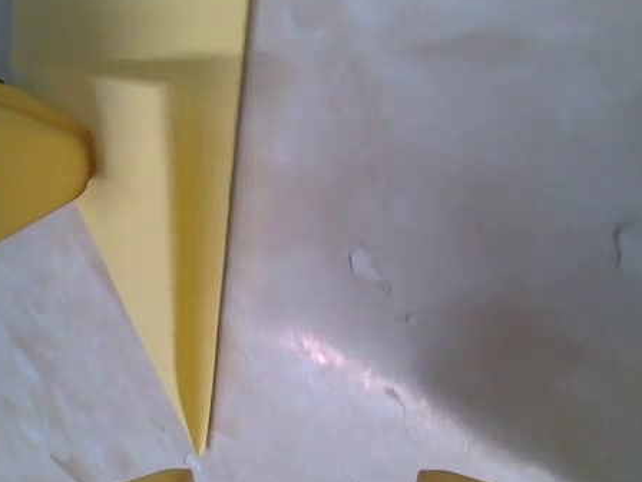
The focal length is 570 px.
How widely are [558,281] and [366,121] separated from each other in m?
0.049

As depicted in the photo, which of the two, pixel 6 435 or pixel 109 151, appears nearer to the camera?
pixel 109 151

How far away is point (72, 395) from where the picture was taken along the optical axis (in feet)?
0.601

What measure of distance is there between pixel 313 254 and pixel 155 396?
0.071 m

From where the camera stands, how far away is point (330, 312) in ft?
0.417

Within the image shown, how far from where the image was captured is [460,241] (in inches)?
4.34

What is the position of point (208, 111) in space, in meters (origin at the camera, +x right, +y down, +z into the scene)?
(-0.028, -0.032, 0.141)

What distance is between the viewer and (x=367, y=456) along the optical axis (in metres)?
0.125

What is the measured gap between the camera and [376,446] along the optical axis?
0.405ft

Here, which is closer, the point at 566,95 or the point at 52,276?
the point at 566,95

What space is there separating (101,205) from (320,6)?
85 millimetres

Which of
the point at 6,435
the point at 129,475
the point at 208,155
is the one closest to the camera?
the point at 208,155

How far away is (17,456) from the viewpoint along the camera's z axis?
0.207m

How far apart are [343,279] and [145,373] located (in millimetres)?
75

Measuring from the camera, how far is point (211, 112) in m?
0.140

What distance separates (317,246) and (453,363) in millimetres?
39

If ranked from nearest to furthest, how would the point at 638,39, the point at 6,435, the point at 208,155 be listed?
the point at 638,39 < the point at 208,155 < the point at 6,435

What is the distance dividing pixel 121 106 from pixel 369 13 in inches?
2.88

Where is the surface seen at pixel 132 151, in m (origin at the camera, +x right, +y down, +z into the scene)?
(-0.050, -0.024, 0.151)

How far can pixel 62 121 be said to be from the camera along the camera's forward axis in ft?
0.498

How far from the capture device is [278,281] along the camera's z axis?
134 mm

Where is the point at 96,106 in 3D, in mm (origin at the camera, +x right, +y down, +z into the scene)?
(-63, -37, 158)

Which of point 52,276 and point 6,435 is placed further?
point 6,435
